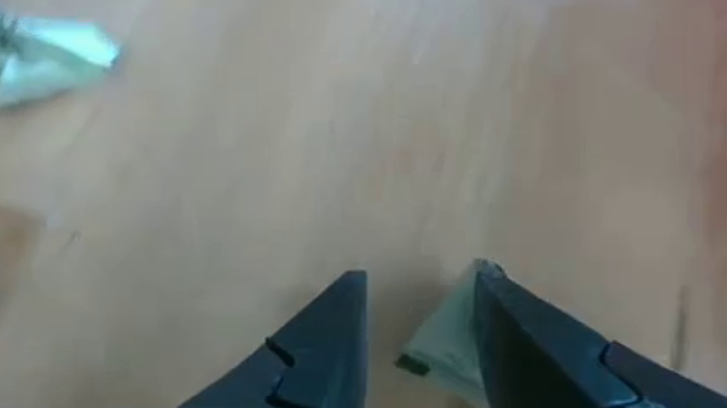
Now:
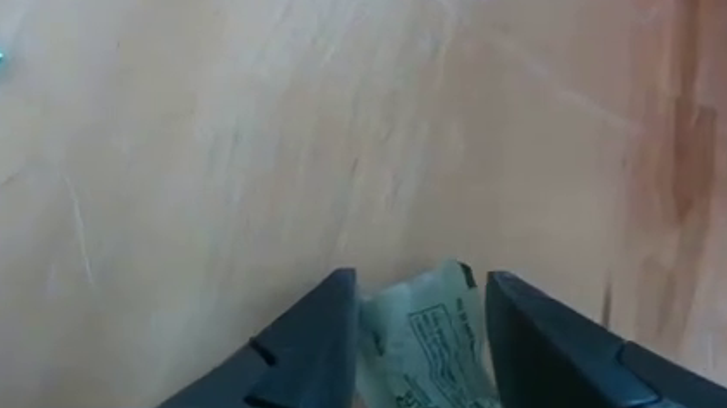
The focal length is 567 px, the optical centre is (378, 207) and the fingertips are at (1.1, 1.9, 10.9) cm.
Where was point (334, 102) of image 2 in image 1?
[421, 105]
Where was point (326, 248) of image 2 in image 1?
[411, 245]
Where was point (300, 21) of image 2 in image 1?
[390, 24]
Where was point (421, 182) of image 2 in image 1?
[502, 183]
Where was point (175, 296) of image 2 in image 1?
[276, 285]
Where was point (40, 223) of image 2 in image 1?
[152, 211]
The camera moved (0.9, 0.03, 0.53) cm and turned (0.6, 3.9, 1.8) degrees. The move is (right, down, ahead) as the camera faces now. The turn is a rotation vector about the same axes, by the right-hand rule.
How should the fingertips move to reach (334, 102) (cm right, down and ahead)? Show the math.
In image 1: (421, 105)
Lens distortion: small
Without the rotation = (421, 105) rotated by (-0.6, -3.9, -1.8) degrees = (379, 111)
Disparity in x = 379 - 334 = 45 px
Pixels from centre = 379 - 378 = 1 px
Depth = (focal length * move right - pixels from centre * move ahead) / disparity = (567 * 0.9 - 1 * 0.53) / 45 = (510.3 - 0.53) / 45 = 509.77 / 45 = 11.3 cm
Right of the camera = (x - centre x) * depth / focal length = (334 - 378) * 11.3 / 567 = -0.9 cm
Down from the camera = (y - centre y) * depth / focal length = (102 - 207) * 11.3 / 567 = -2.1 cm
Offset = (right, down, depth) - fingertips = (-0.9, -2.1, 11.3) - (1.1, 1.9, 10.9) = (-2.0, -4.0, 0.4) cm
Would the fingertips close on that exact spot? no
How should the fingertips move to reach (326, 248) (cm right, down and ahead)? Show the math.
In image 1: (411, 245)
Lens distortion: small
Without the rotation = (411, 245) rotated by (-0.6, -3.9, -1.8) degrees = (374, 250)
Disparity in x = 374 - 326 = 48 px
Pixels from centre = 374 - 378 = -4 px
Depth = (focal length * move right - pixels from centre * move ahead) / disparity = (567 * 0.9 - (-4) * 0.53) / 48 = (510.3 - (-2.12)) / 48 = 512.42 / 48 = 10.7 cm
Right of the camera = (x - centre x) * depth / focal length = (326 - 378) * 10.7 / 567 = -1.0 cm
Down from the camera = (y - centre y) * depth / focal length = (248 - 207) * 10.7 / 567 = 0.8 cm
Offset = (right, down, depth) - fingertips = (-1.0, 0.8, 10.7) - (1.1, 1.9, 10.9) = (-2.1, -1.1, -0.2) cm
Would the fingertips close on that exact spot? maybe
